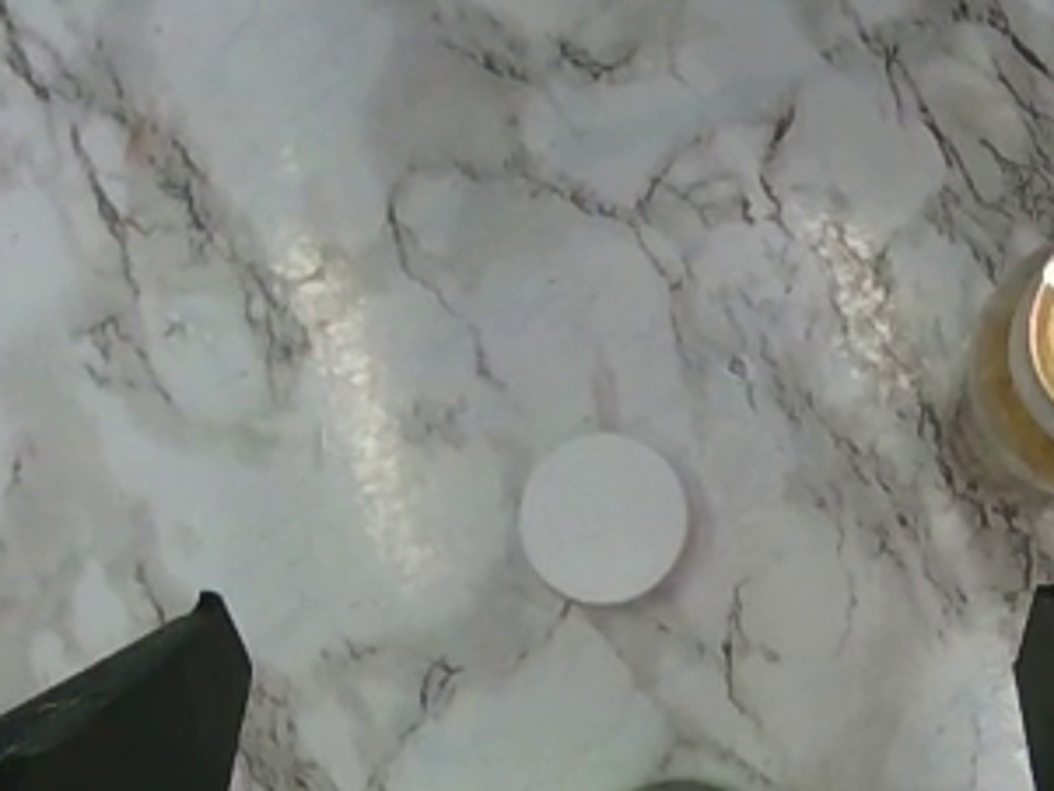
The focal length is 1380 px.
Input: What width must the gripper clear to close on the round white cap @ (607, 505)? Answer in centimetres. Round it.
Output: 4
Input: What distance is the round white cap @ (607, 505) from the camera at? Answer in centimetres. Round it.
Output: 31
